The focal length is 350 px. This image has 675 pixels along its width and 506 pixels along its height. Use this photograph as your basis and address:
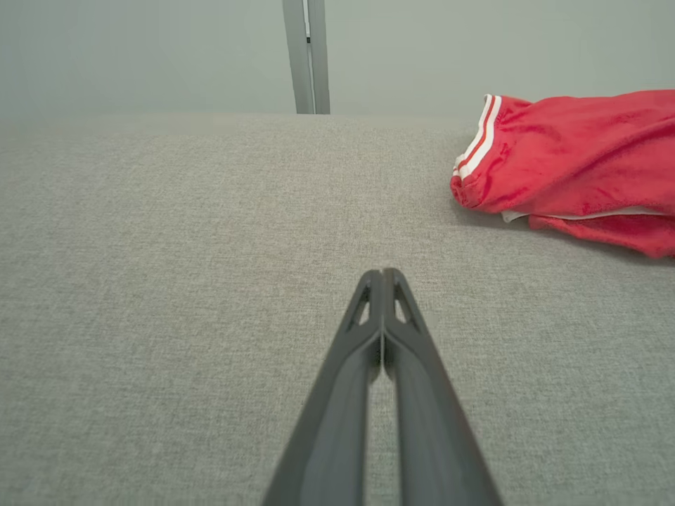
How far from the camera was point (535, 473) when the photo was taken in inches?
5.34

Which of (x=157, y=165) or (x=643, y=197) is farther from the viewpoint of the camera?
(x=157, y=165)

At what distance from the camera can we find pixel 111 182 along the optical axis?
0.297 m

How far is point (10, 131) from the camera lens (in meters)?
0.410

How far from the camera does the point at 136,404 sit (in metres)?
0.166

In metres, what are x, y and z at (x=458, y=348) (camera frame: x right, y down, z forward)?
(0.062, 0.049, 0.175)

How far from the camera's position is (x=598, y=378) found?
0.523ft

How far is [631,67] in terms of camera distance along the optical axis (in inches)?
24.86

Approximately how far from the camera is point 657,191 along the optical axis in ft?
0.643

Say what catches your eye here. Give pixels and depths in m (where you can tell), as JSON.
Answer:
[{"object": "garment", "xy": [624, 169], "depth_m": 0.209}, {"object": "striped band", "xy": [480, 133]}]

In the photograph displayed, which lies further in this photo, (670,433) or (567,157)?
(567,157)

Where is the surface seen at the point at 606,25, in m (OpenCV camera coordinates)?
(0.509, -0.433, 0.595)

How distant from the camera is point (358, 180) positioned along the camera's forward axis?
28.9 cm

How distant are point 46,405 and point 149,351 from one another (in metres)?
0.048

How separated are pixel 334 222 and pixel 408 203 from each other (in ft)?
0.198

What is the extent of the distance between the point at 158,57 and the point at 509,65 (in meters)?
0.703

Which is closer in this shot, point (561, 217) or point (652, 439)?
point (652, 439)

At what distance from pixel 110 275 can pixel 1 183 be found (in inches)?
7.47
